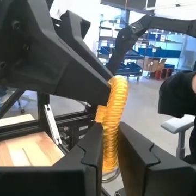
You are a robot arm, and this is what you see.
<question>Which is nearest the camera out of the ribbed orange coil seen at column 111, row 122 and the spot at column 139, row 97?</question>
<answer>the ribbed orange coil seen at column 111, row 122</answer>
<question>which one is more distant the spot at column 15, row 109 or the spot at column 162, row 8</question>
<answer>the spot at column 162, row 8</answer>
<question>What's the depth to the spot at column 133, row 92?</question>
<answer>4.41 meters</answer>
